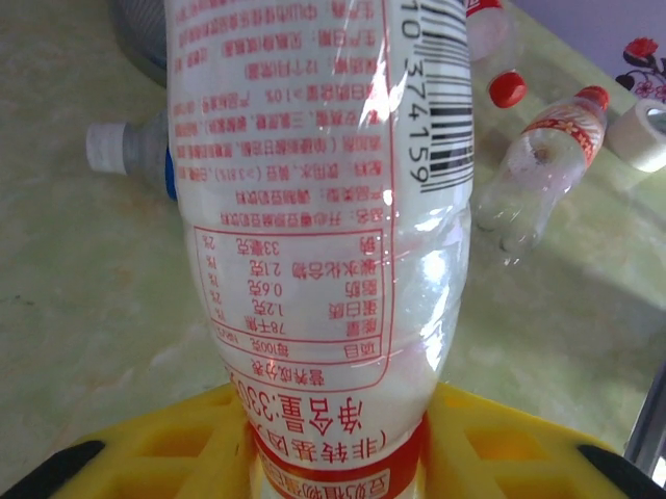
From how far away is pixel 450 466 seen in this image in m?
0.062

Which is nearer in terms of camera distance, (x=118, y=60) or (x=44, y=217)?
(x=44, y=217)

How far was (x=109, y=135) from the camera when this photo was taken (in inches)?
9.45

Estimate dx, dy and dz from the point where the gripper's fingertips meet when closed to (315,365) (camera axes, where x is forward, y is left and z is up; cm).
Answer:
(-3.8, 0.4, 1.3)

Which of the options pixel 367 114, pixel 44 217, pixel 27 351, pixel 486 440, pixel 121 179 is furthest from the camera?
pixel 121 179

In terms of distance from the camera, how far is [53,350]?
8.80 inches

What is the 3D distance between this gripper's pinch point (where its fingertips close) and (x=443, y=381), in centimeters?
19.6

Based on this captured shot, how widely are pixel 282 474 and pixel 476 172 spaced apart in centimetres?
34.0

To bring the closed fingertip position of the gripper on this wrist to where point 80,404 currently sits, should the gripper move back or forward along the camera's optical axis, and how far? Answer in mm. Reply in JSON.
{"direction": "forward", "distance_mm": 120}

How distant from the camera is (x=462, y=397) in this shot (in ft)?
0.266

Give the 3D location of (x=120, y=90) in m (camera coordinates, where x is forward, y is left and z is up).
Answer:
(0.313, 0.164, 0.122)

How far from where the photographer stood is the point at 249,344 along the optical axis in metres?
0.060

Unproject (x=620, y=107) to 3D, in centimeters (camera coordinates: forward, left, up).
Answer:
(46.8, -33.2, 16.4)

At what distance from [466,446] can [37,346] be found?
0.244m

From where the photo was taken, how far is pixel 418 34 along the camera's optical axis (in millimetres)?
51

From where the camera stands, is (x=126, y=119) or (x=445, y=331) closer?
(x=445, y=331)

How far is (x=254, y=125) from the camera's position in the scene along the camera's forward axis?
51mm

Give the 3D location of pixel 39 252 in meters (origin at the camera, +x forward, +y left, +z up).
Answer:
(0.245, 0.178, -0.002)

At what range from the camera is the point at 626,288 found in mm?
344

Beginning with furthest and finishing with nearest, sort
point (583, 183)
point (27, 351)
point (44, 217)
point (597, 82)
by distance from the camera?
point (597, 82) > point (583, 183) > point (44, 217) > point (27, 351)

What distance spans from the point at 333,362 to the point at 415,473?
0.040m

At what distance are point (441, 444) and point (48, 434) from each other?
0.735 ft

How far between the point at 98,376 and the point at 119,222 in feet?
0.320

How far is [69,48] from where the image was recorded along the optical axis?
1.048 feet

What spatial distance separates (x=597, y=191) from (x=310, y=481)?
1.399ft

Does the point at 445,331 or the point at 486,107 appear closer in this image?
the point at 445,331

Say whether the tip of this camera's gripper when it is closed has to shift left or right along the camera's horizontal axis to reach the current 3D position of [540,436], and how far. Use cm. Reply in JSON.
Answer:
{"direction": "right", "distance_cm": 3.2}
